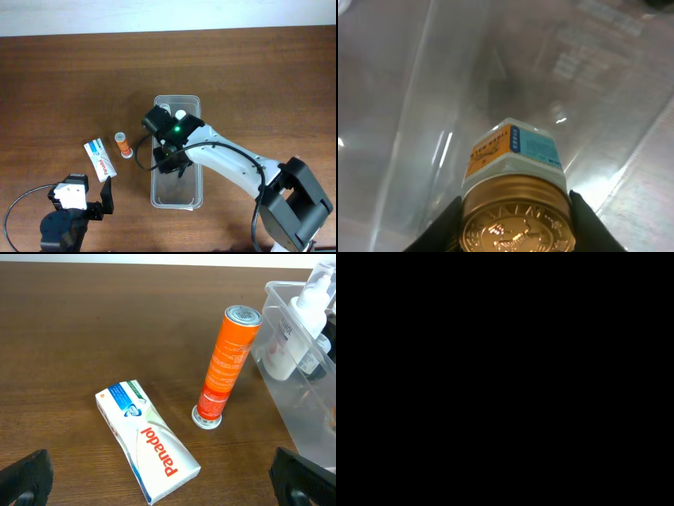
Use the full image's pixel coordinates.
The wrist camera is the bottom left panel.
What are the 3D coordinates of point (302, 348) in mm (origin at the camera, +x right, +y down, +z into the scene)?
(146, -34, 247)

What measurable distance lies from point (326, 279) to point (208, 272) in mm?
365

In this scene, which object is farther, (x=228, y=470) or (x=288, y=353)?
(x=288, y=353)

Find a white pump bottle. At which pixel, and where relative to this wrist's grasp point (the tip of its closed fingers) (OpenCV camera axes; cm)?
(309, 311), offset (15.8, -10.9, 15.6)

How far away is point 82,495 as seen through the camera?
0.20 metres

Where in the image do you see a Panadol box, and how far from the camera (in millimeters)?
(147,439), 208 millimeters

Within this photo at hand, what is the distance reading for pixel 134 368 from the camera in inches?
12.36

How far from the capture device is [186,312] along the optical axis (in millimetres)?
424

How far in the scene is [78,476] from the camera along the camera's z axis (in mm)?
211

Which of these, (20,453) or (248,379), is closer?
(20,453)

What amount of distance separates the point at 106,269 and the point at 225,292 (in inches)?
10.85

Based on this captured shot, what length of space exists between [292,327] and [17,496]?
0.933ft

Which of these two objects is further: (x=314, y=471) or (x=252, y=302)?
(x=252, y=302)

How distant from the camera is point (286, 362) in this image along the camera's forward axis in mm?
277

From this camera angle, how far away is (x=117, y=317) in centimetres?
39.4

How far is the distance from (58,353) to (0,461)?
15.7 centimetres

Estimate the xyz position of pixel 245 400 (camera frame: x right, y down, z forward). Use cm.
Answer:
(10.0, 2.6, 29.3)

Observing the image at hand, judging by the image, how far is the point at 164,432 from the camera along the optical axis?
0.704 ft

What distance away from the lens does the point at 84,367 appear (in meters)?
0.31
